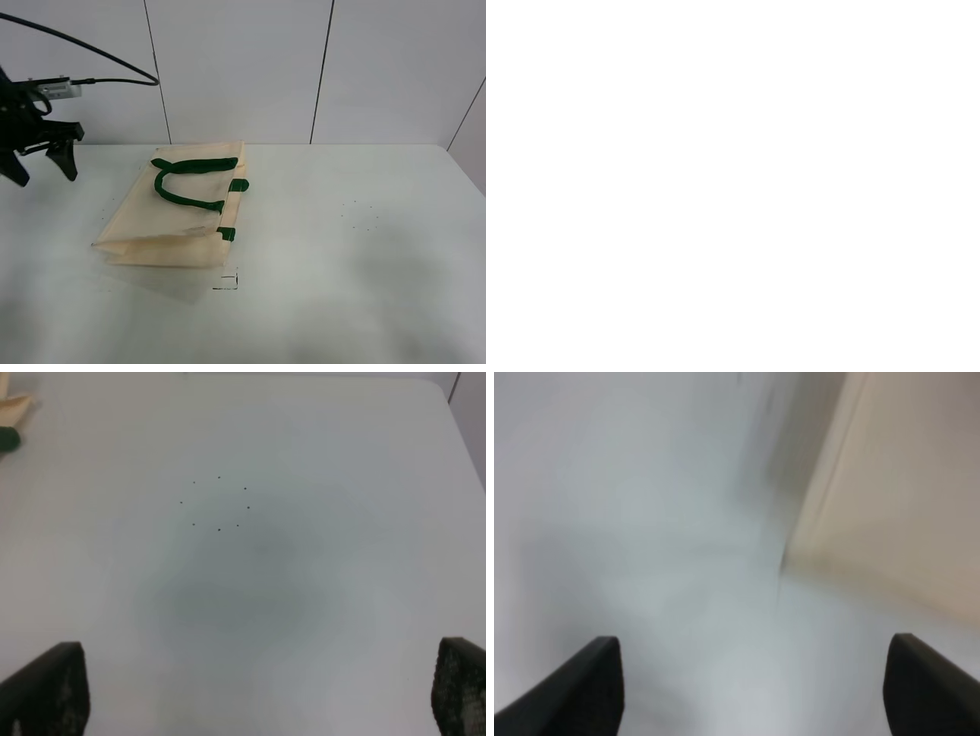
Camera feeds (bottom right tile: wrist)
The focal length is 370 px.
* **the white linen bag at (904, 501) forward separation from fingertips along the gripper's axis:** 16.3 cm
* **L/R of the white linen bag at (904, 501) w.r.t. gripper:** Right
